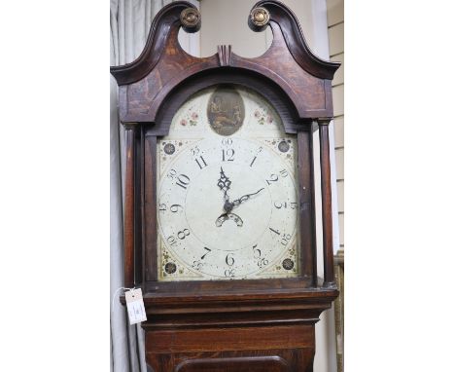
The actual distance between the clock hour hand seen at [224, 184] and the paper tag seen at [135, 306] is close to 0.34 m.
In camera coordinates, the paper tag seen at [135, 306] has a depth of 1.48 m.
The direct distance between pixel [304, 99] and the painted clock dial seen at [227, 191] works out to 0.27 m.
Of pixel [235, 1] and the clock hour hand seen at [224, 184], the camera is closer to the clock hour hand seen at [224, 184].
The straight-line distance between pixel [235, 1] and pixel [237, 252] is 0.86 m.
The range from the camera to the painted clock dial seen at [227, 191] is 1.57 m.
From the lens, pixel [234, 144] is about 1.59 m away.
